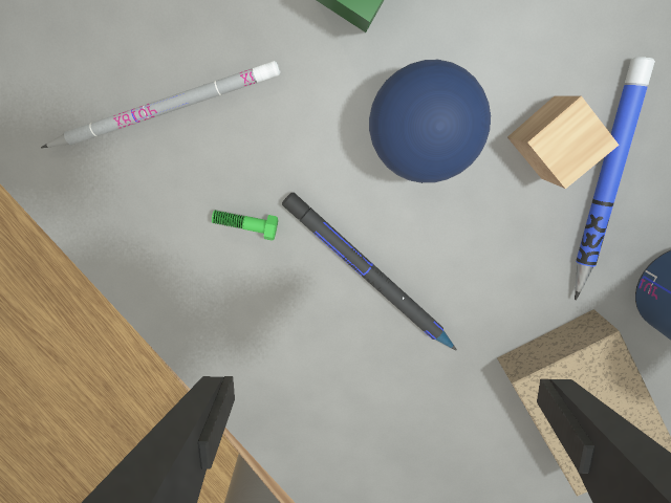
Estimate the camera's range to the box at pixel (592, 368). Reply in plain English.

Around 271 millimeters.

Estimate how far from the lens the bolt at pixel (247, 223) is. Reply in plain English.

It's roughly 269 millimeters from the lens.

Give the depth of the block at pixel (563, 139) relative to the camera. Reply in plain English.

Estimated at 233 millimeters.

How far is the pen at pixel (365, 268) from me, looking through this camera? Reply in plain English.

The depth is 277 millimeters.

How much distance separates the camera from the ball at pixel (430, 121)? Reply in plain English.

Estimated at 207 millimeters.

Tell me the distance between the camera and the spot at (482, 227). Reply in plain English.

That's 278 millimeters.

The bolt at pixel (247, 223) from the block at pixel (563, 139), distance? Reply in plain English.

Looks like 165 millimeters.

